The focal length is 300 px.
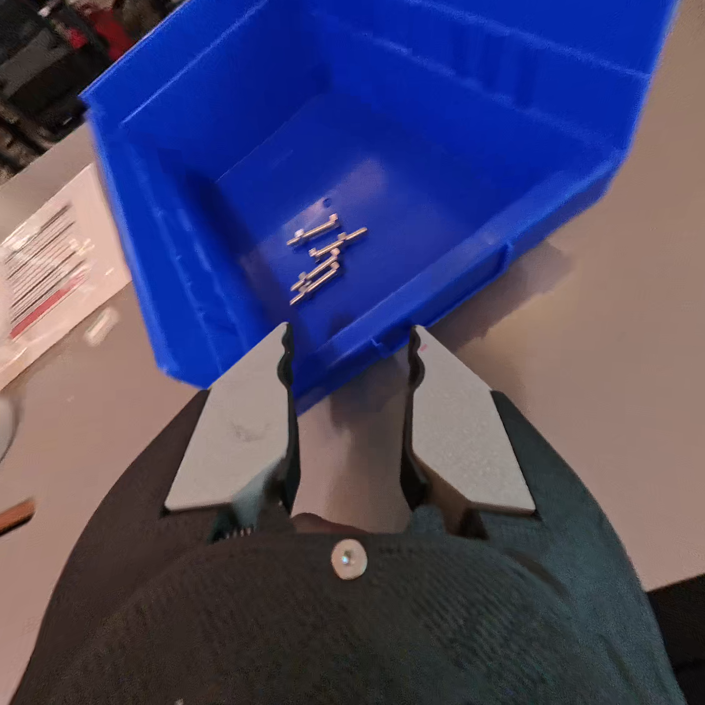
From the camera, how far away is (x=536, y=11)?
0.127 m

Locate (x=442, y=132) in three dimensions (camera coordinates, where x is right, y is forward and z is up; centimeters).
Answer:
(6.5, 21.5, 16.0)

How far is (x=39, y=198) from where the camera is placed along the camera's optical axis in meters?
0.446

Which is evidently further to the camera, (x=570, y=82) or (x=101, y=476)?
(x=101, y=476)

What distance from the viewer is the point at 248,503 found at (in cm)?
6.4

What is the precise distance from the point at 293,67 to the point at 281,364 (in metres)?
0.315

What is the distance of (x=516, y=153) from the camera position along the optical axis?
0.574ft

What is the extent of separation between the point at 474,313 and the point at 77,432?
33.8 centimetres

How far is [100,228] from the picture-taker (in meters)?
0.359

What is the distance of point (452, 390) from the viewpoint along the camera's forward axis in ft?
0.300

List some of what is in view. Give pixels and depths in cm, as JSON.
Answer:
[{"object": "plastic sleeve", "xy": [49, 274], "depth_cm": 36.2}, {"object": "bolts", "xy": [322, 267], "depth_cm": 22.1}, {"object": "tabletop", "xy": [610, 343], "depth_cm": 15.4}, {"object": "blue bin", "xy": [213, 114], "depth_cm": 26.7}]

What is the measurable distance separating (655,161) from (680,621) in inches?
9.17

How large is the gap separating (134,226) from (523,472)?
21.2cm

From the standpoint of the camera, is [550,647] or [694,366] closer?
[550,647]

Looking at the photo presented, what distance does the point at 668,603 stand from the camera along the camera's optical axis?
0.118m

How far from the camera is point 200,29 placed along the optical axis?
22.8 cm

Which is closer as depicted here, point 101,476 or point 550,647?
point 550,647

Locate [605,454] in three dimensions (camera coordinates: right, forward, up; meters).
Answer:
(0.120, 0.140, -0.048)
